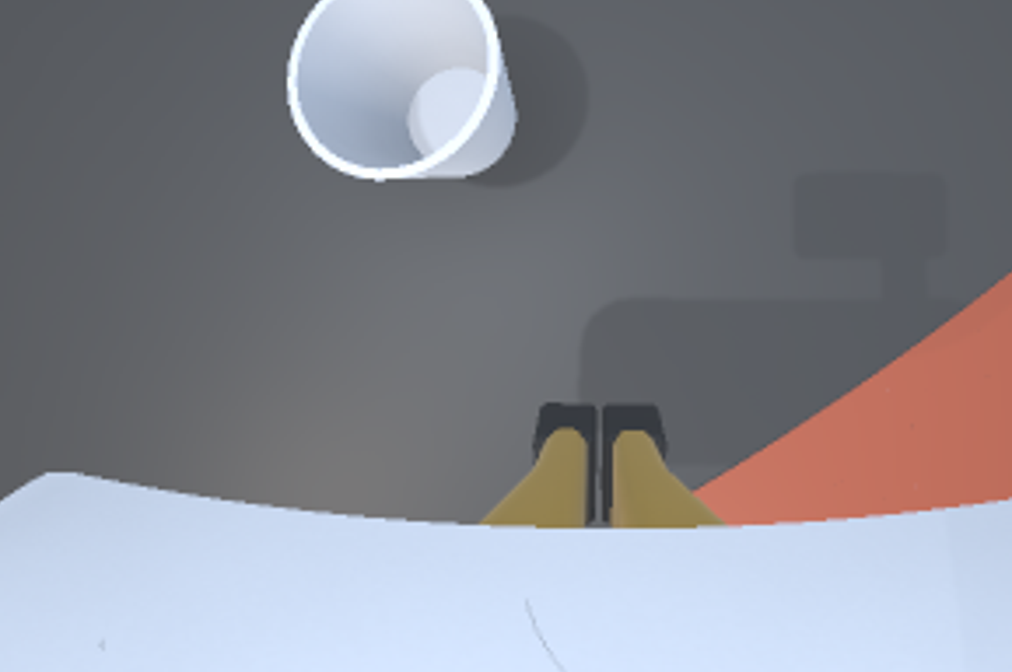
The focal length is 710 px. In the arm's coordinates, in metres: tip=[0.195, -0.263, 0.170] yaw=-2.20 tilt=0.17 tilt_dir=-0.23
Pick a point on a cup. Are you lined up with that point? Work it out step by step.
Cup: at (400, 75)
Where the gripper would land: (620, 346)
Error right in the picture ≈ -0.082 m
Error up in the picture ≈ 0.100 m
Picture right, in the arm's axes = (cos(yaw), sin(yaw)) = (cos(-2.20), sin(-2.20)) = (-0.589, -0.808)
Picture up, in the arm's axes = (-sin(yaw), cos(yaw)) = (0.808, -0.589)
Move = error right × picture right + error up × picture up = -0.082 × (-0.589, -0.808) + 0.100 × (0.808, -0.589) = (0.129, 0.007) m
Goal = tip + move = (0.195, -0.263) + (0.129, 0.007) = (0.324, -0.256) m
Length of the move = √(0.129² + 0.007²) = 0.129 m
Lined up (within 0.02 m)? 0.129 ≥ 0.02, so no
